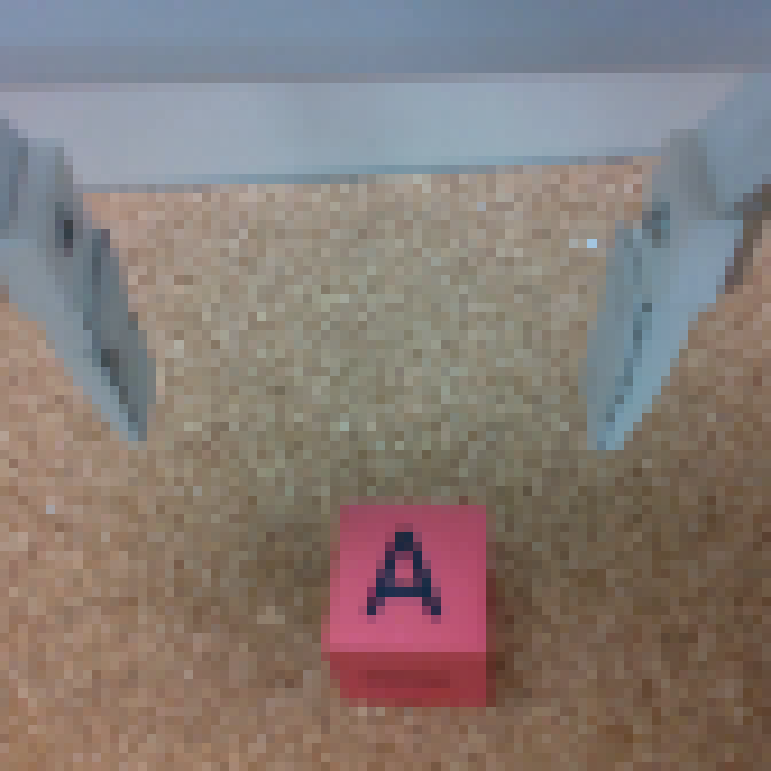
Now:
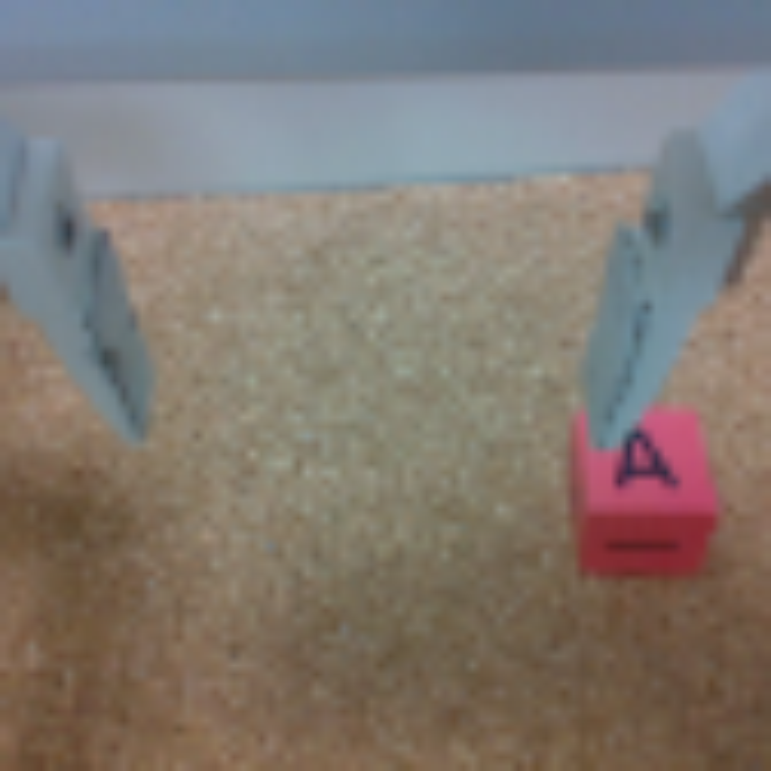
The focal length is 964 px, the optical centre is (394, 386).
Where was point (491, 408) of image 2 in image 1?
[285, 477]
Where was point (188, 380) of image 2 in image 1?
out of view
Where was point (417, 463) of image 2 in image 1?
[185, 548]
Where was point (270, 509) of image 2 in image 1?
out of view
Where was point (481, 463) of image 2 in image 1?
[260, 549]
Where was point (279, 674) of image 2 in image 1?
out of view
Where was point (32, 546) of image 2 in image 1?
out of view
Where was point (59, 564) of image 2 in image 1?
out of view
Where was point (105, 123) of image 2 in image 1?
out of view
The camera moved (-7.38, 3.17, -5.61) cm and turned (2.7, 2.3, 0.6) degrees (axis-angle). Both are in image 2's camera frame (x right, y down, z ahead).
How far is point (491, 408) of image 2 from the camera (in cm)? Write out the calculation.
Match in image 1: (285, 477)
Lens distortion: small
With the camera's turn undone = (285, 477) rotated by (-2.7, -2.3, -0.6) degrees = (246, 525)
Parallax in x = 246 - 491 = -245 px
Pixels from centre = 246 - 394 = -148 px
Depth = (focal length * move right - pixels from centre * move ahead) / parallax = (964 * (-7.38) - (-148) * (-5.61)) / (-245) = (-7114.32 - 830.28) / (-245) = -7944.6 / (-245) = 32.4 cm
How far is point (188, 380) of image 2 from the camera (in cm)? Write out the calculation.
Match in image 1: out of view, so can't triangulate
Estimated depth: about 34.2 cm
